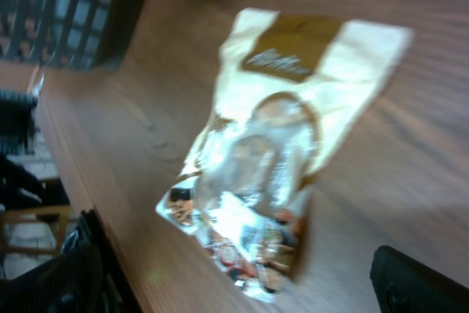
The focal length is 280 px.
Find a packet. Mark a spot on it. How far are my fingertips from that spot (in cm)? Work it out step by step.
Where the fingertips would meet: at (237, 258), depth ≈ 9.5 cm
Packet: at (308, 63), depth ≈ 21.2 cm
Forward = object depth − fingertip depth = 21.2 − 9.5 = 11.7 cm
Right of the fingertips ≈ 5.3 cm
Down from the fingertips ≈ -10.4 cm
Total distance = √(forward² + right² + down²) = √(11.7² + 5.3² + (-10.4)²) = 16.5 cm
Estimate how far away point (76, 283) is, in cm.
8.1
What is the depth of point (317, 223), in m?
0.221
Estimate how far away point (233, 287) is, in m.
0.270
